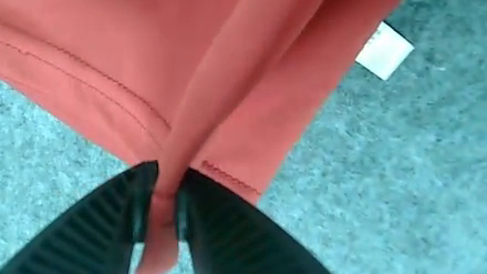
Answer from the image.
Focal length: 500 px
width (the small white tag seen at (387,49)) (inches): 0.5
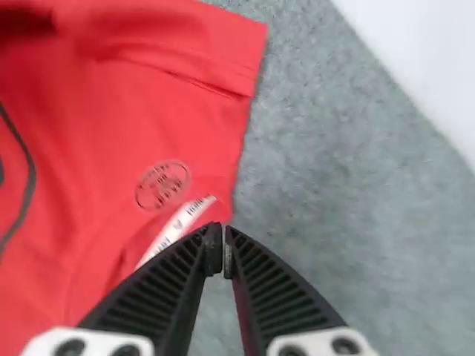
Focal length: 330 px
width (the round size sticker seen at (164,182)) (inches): 0.9
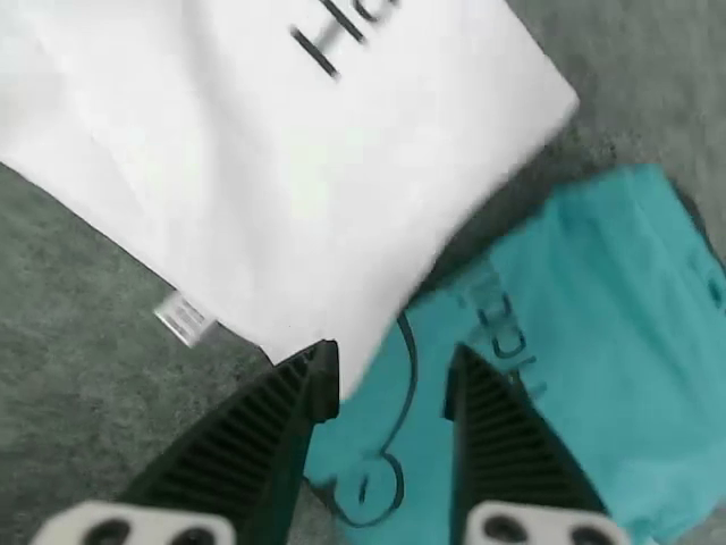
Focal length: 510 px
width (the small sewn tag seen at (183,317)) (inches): 0.5
